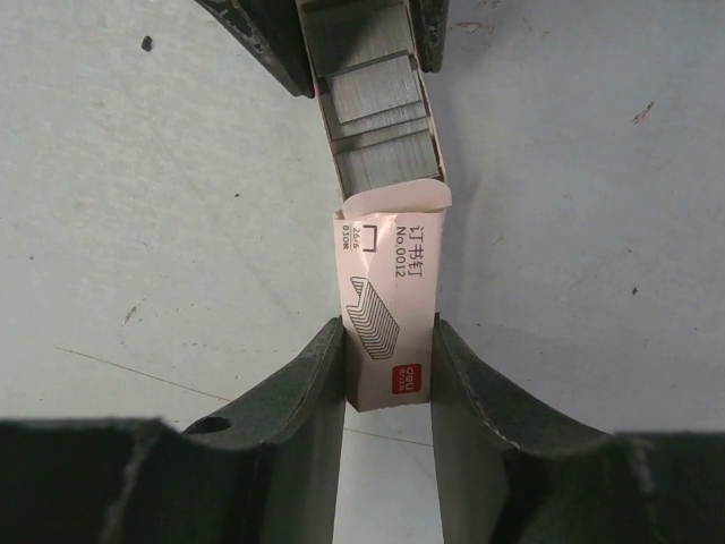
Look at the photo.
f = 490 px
The distance from the camera to pixel column 680, row 139 comes out to 14 centimeters.
Pixel column 670, row 332 lies at roughly 15 centimeters from the camera.
The distance from pixel column 670, row 332 to pixel column 468, row 494 is 12 centimeters.
